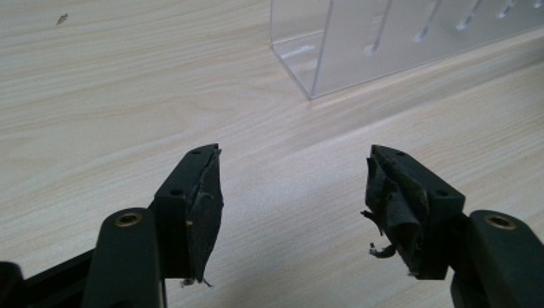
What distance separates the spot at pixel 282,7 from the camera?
I'd say 0.204 metres.
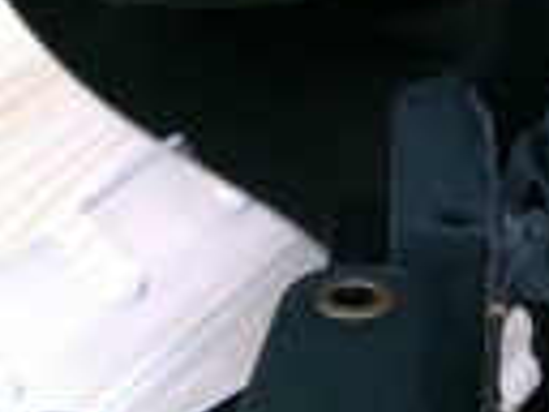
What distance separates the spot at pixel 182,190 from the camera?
I'd say 0.322 metres.
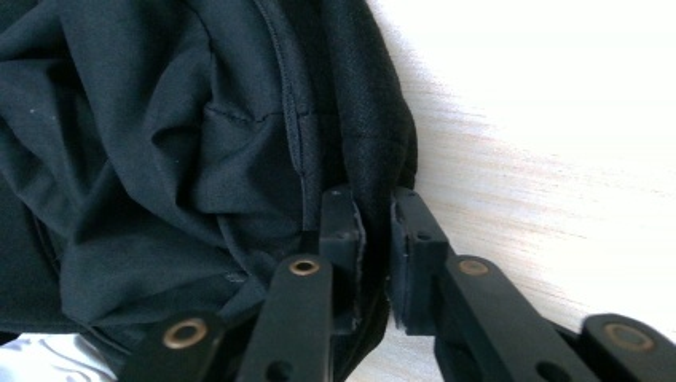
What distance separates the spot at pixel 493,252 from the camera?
I'd say 0.129 metres.
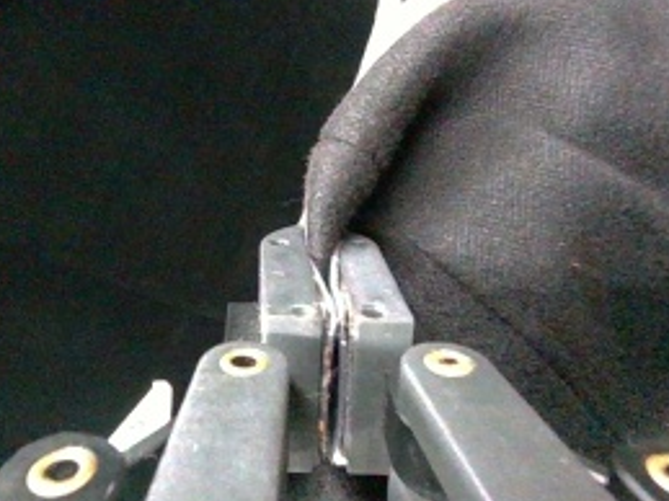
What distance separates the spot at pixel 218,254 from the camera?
I'd say 1.367 metres.
